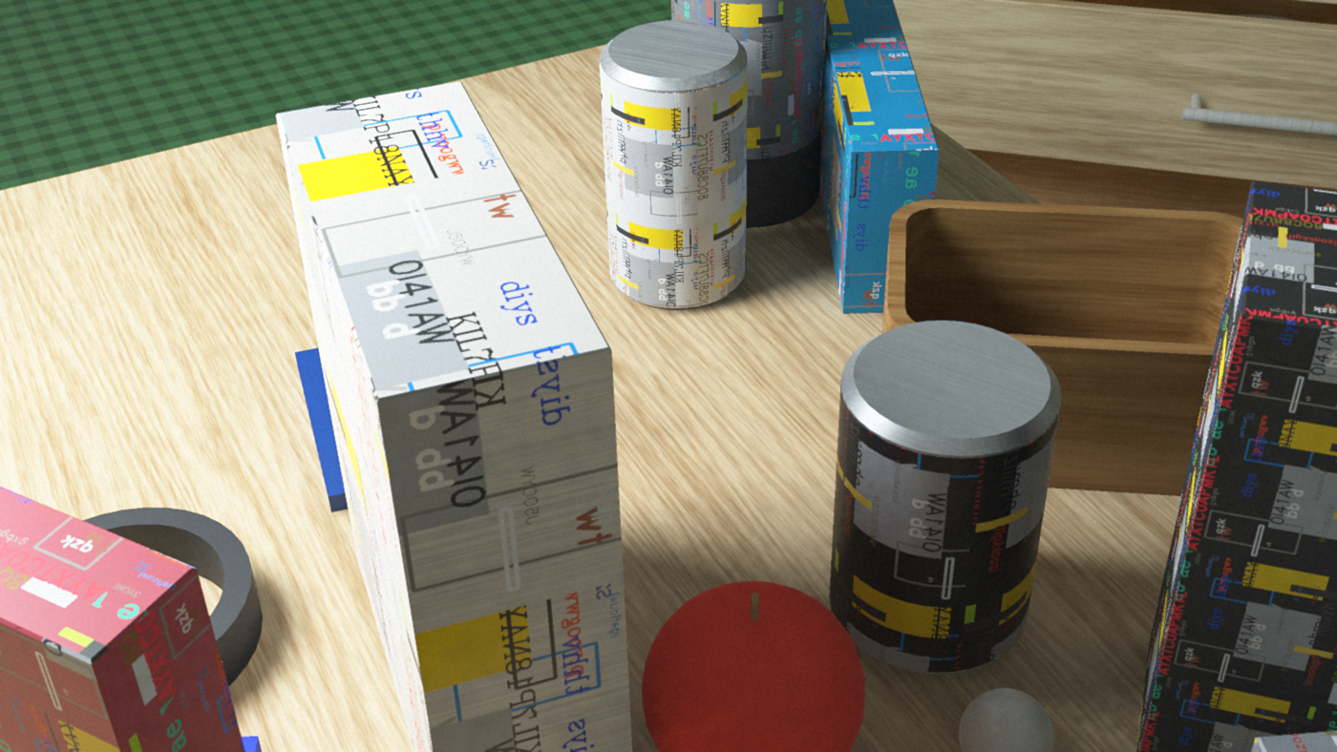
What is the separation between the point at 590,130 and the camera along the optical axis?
927mm

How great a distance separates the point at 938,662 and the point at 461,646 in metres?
0.198

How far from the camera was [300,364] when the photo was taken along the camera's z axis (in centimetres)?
74.0

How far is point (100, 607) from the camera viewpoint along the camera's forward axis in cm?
39.0

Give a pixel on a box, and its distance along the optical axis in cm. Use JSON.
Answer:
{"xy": [870, 144], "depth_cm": 72.8}

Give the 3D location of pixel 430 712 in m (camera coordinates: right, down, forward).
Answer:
(-0.069, 0.097, 0.476)

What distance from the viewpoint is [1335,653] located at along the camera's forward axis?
491 mm

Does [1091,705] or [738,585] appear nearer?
[738,585]

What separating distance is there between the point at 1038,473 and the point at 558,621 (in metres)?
0.177

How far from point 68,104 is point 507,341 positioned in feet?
6.738

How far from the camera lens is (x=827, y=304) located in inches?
30.88

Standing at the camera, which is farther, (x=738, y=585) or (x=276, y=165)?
(x=276, y=165)

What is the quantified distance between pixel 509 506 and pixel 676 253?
33.4 cm

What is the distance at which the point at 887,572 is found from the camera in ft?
1.865

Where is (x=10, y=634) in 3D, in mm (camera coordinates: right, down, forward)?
(-155, 61, 388)

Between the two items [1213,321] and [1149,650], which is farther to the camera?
[1213,321]

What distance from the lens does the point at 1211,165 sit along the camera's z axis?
1423mm

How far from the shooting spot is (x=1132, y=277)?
72.6cm
